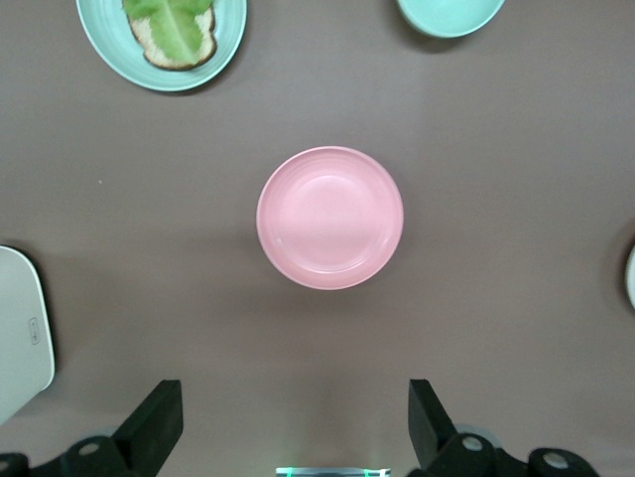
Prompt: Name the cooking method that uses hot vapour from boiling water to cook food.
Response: Steaming

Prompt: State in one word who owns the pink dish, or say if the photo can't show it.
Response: Unknown

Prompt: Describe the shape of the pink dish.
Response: The pink dish is round.

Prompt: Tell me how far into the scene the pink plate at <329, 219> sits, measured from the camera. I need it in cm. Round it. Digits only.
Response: 54

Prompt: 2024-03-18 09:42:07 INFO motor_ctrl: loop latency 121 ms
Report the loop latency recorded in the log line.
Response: The recorded loop latency is 121 ms.

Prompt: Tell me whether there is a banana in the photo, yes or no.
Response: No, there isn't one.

